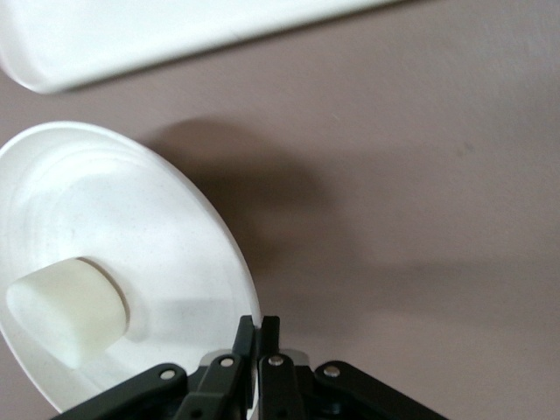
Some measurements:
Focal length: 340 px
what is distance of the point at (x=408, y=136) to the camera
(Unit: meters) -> ~0.163 m
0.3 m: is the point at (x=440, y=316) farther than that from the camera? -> no
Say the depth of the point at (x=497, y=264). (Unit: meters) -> ~0.165 m
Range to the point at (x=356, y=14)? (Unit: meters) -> ~0.157 m
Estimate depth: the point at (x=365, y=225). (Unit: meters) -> ~0.181 m
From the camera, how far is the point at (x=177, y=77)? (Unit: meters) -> ~0.195 m
